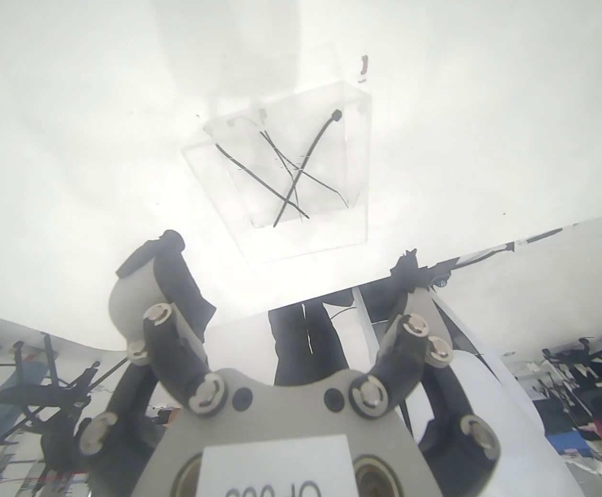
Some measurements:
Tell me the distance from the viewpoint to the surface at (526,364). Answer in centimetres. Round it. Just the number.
287
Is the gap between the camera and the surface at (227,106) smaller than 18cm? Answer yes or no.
yes
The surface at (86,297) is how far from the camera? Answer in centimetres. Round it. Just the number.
24
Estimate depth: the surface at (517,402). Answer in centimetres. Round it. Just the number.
36
